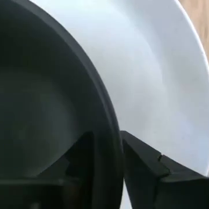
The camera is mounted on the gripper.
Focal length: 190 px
<question>How far does the TCP still need to travel forward to reach the level of the plate @ (x=164, y=87), in centimeters?</question>
<answer>3.5 centimeters</answer>
<question>How much lateral travel brings the tool tip in line with the plate @ (x=164, y=87), in centimeters?</question>
<answer>4.3 centimeters to the right</answer>
